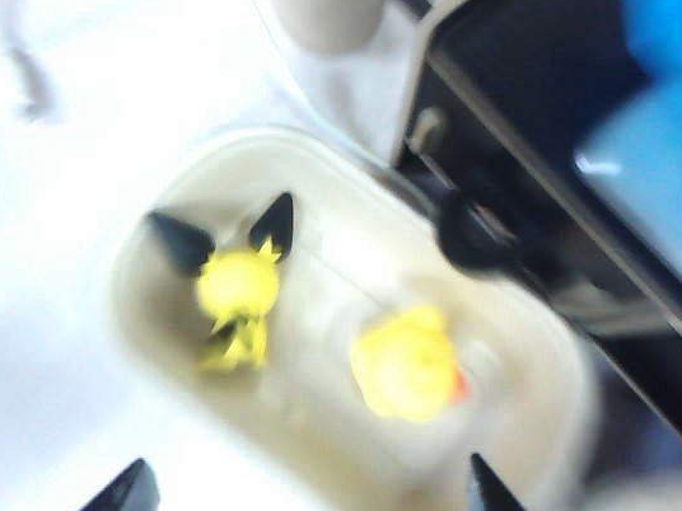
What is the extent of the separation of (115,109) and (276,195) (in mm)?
92

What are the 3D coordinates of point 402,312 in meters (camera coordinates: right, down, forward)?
(0.027, 0.025, 0.255)

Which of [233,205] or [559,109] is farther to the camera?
[233,205]

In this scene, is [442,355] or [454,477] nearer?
[442,355]

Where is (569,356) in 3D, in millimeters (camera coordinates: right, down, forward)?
(83, 37, 208)

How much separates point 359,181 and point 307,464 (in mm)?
112

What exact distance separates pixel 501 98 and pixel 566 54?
0.86 inches

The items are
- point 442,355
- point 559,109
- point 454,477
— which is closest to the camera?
point 559,109

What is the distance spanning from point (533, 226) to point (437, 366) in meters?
0.061

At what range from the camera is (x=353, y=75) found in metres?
0.276

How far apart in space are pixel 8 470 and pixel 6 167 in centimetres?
13.2

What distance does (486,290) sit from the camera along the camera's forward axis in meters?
0.217

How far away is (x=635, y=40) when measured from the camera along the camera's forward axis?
15.0 centimetres

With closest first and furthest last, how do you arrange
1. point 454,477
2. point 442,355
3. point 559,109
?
point 559,109, point 442,355, point 454,477

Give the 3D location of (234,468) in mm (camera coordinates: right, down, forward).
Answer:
(-44, 89, 249)

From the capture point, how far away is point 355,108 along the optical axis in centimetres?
27.3

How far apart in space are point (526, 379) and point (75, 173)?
0.219 meters

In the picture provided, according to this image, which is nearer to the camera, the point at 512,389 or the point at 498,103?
the point at 498,103

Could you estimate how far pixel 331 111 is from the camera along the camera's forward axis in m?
0.273

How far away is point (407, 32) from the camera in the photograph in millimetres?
279

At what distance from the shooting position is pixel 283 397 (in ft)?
0.824

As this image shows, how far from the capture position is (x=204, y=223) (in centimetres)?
23.8

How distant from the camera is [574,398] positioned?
0.207 meters
